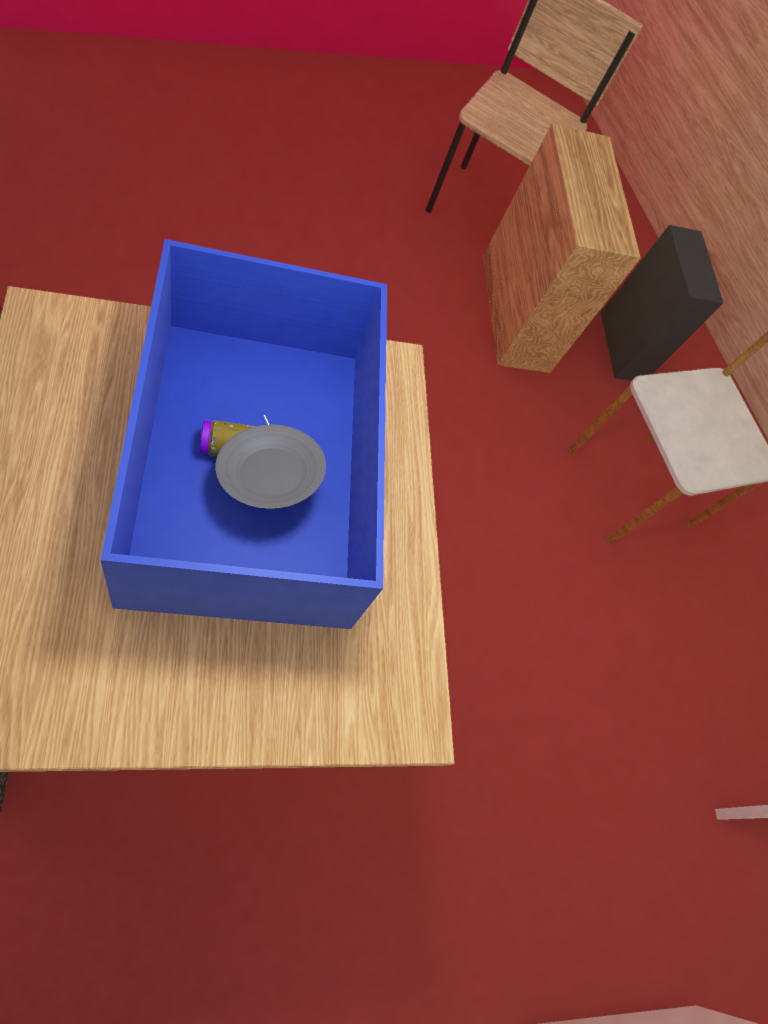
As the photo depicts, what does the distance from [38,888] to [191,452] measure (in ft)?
3.948

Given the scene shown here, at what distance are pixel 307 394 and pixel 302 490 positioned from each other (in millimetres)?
292

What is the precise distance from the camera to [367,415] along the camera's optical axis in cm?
128.8

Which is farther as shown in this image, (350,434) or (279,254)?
(279,254)

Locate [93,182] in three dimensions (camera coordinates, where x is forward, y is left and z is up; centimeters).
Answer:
(268.1, 110.1, 124.8)

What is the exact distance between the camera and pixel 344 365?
148.7 cm

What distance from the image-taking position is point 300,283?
1306 millimetres

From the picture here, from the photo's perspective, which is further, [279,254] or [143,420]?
[279,254]

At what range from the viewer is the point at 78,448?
1260mm

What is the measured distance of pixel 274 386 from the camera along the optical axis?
141.9 centimetres

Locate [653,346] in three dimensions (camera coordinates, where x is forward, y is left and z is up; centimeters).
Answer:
(277.6, -105.7, 64.9)

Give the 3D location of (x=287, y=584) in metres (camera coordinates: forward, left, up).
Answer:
(1.046, 0.143, -0.107)

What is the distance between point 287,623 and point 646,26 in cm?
353.3

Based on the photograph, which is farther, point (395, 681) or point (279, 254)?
point (279, 254)

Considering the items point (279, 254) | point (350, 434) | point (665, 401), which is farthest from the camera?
point (279, 254)

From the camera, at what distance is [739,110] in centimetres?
294.0

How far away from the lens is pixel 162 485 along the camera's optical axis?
1268 mm

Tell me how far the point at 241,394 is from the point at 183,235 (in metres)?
1.606

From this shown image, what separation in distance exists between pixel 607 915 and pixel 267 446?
171.8 cm

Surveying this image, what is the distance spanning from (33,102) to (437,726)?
290.7 cm

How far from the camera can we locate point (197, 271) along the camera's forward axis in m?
1.282

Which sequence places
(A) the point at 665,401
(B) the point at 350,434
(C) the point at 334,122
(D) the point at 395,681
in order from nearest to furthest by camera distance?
(D) the point at 395,681 → (B) the point at 350,434 → (A) the point at 665,401 → (C) the point at 334,122

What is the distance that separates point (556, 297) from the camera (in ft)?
8.126
